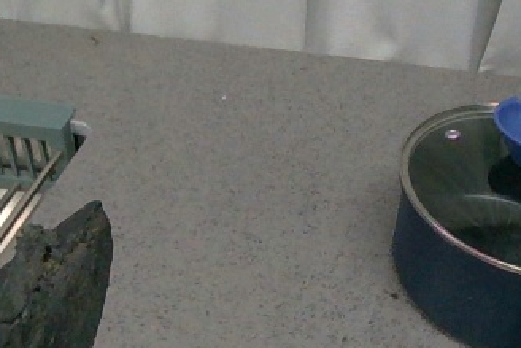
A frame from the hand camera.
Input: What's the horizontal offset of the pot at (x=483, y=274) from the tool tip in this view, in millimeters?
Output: 88 right
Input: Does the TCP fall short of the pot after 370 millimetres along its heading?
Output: Nope
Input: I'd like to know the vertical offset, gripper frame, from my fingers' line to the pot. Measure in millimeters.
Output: 197 down
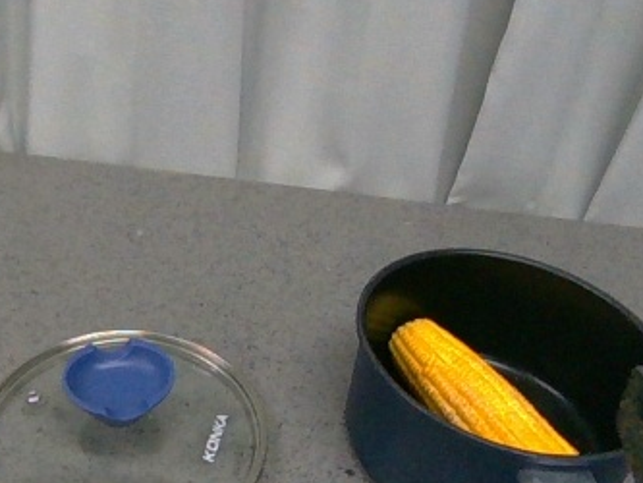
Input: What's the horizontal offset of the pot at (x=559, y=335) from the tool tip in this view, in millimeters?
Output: 202 right
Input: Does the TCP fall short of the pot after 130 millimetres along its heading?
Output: Yep
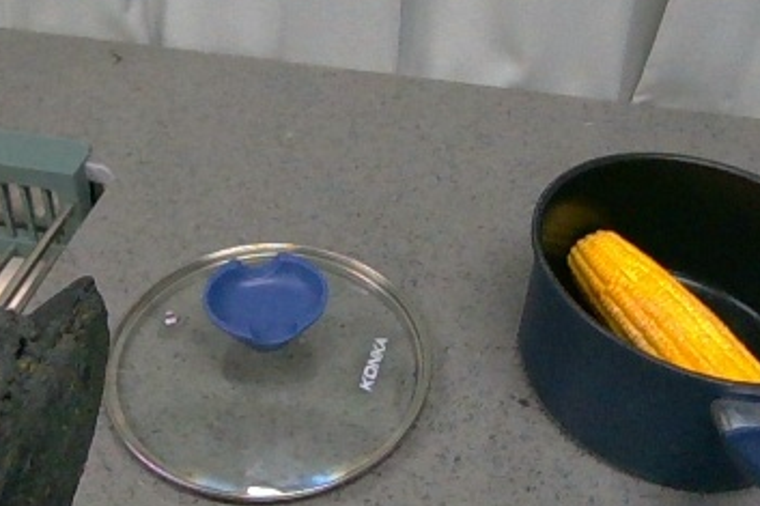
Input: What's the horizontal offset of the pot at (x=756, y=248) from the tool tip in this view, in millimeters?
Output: 202 right
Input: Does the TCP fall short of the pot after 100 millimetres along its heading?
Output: Yep
